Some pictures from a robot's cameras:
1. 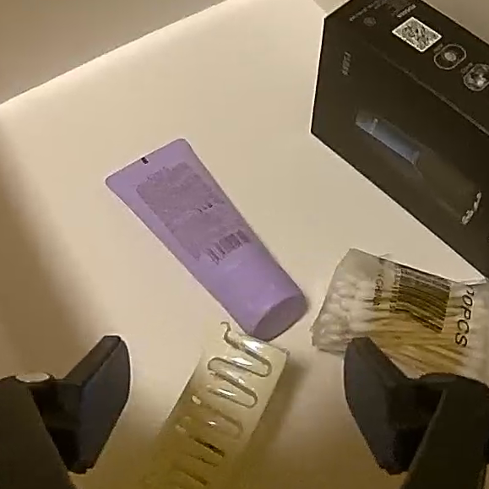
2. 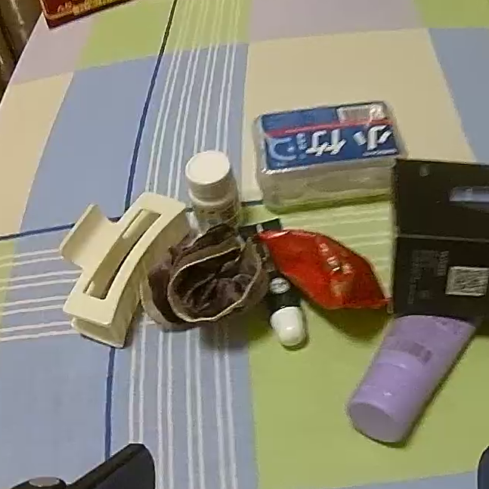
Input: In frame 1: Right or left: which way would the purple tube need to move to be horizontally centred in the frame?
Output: right
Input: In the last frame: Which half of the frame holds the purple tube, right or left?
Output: right
